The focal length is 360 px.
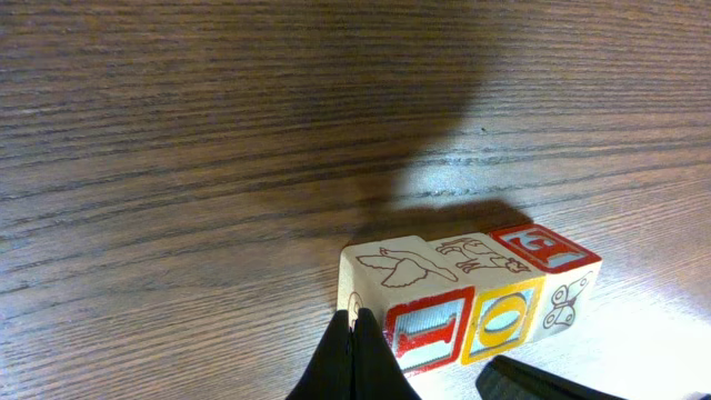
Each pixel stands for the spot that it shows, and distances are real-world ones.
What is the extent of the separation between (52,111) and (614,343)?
0.314 m

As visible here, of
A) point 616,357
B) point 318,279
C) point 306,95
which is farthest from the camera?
point 616,357

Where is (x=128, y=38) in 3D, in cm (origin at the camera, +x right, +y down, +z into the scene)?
(-4.7, -3.3, 7.3)

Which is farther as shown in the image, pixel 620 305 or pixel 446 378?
pixel 620 305

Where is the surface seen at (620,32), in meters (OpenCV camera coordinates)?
(0.097, -0.062, 0.131)

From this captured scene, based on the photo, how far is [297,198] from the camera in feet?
0.337

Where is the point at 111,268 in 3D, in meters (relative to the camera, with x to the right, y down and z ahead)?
(-0.061, 0.017, 0.089)

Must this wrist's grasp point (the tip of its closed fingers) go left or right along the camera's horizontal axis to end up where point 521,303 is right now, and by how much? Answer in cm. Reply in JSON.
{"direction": "right", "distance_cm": 5.5}

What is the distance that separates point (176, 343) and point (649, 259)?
253mm

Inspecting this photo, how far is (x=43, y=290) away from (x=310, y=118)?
3.00 inches

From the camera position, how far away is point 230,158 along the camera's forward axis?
0.298 ft

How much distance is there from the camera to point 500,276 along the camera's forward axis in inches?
4.42

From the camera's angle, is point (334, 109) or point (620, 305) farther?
point (620, 305)

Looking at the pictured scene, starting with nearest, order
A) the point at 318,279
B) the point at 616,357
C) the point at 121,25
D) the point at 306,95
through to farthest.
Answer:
the point at 121,25, the point at 306,95, the point at 318,279, the point at 616,357

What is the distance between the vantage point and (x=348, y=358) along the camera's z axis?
0.070m

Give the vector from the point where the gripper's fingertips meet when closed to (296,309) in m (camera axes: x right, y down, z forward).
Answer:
(-0.019, 0.002, 0.023)

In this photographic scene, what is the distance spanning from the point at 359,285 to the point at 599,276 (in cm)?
16.0

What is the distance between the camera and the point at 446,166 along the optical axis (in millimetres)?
121

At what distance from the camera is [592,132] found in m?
0.146

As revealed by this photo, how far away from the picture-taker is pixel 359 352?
0.070m

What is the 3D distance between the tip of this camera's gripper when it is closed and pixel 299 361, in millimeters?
44

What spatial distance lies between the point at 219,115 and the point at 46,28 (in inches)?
1.34

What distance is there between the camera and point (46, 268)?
83 millimetres

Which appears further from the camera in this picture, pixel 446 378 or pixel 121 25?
pixel 446 378

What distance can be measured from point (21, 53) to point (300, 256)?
0.077m

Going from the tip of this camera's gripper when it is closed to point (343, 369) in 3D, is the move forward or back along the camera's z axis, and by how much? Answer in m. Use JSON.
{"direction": "back", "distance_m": 0.031}

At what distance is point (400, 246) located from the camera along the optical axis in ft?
0.395
